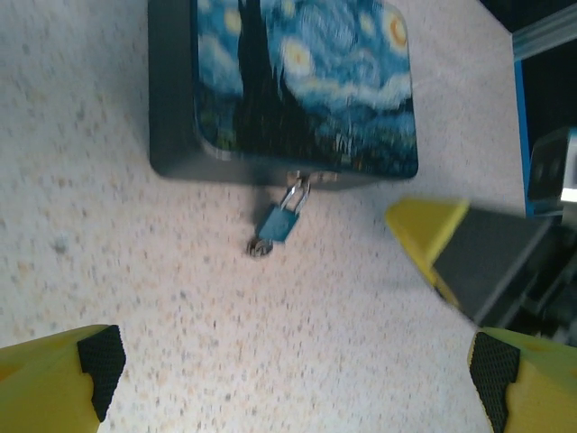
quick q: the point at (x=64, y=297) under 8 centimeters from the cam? Nope
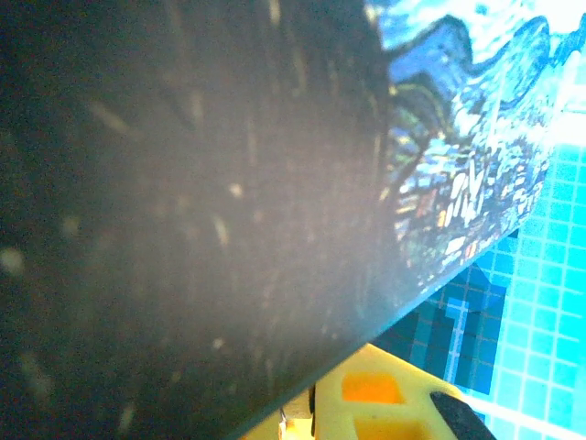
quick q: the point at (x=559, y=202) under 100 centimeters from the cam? Yep
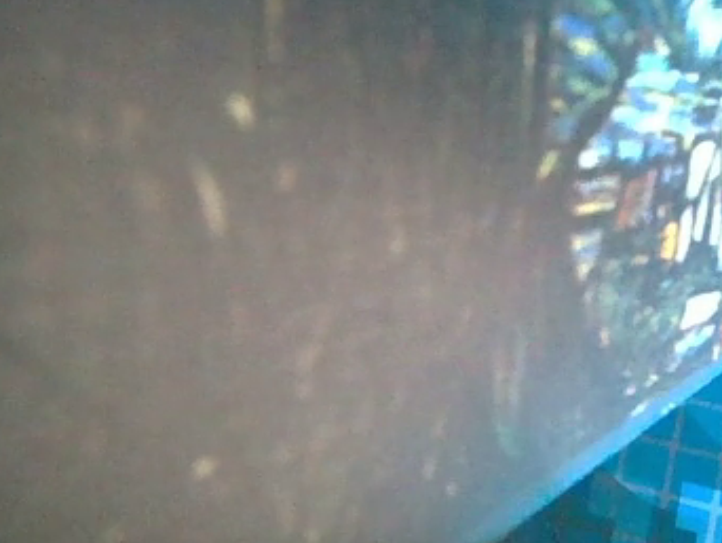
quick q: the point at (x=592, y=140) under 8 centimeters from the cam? Yep
